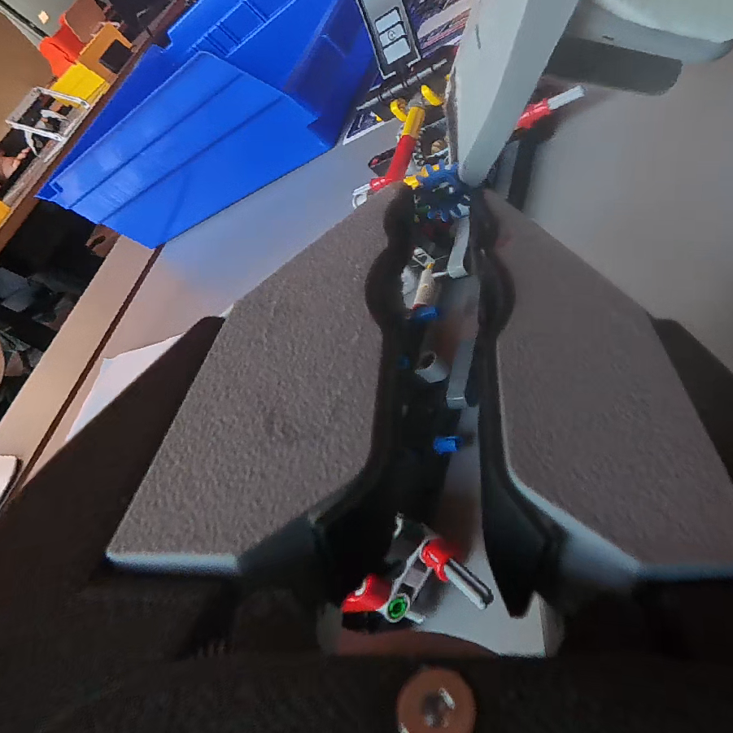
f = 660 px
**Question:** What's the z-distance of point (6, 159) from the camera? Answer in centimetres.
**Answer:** ~206.2 cm.

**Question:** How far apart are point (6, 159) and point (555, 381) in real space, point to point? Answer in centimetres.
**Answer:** ~236.1 cm.

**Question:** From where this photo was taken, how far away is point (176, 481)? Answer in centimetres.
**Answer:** ~7.8 cm.

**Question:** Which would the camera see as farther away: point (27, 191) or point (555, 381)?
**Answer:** Point (27, 191).

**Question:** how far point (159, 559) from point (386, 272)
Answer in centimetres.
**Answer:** ~5.3 cm.

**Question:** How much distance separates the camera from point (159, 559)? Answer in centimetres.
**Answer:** ~7.1 cm.

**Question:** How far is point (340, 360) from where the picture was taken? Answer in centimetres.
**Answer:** ~9.0 cm.

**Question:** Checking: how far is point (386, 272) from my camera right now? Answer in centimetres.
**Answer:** ~10.5 cm.

